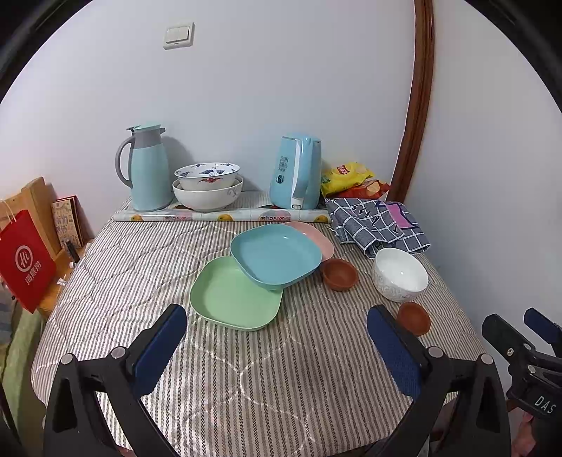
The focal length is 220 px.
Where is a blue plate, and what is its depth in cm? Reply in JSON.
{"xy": [276, 256], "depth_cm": 39.5}
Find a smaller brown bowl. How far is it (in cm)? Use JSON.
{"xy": [412, 316], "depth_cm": 32.0}
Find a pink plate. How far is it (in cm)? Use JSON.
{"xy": [328, 248], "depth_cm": 44.9}
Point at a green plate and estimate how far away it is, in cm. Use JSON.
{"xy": [223, 295], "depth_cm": 35.0}
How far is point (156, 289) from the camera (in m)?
0.343
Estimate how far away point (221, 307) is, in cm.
33.2
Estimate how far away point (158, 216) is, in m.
0.496
